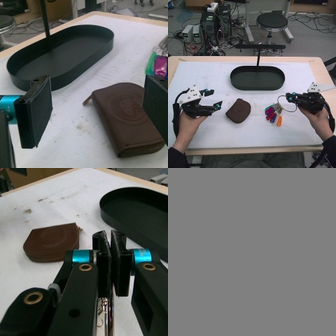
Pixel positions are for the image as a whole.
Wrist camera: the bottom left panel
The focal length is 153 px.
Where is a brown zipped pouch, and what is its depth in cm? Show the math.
Pixel: (52, 241)
Opposite edges: (23, 248), (78, 240)
Size in pixels = sqrt((78 - 23)^2 + (248 - 240)^2) = 56 px
Real size: about 10.7 cm
Distance from the camera = focal length * real size / size in pixels = 153 * 10.7 / 56 = 29.2 cm
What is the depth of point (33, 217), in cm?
41.2
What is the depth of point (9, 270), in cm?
28.8
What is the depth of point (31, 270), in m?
0.282
